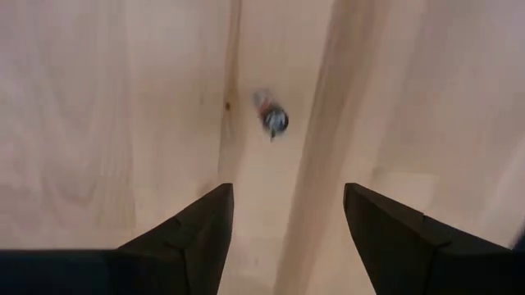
The z-distance from the camera to the small battery seen at <272, 114> is 14.4 cm.
Edge to edge, the small battery seen at <272, 114> spans 1.2 cm.
The overall length of the small battery seen at <272, 114> works out to 2.7 cm.
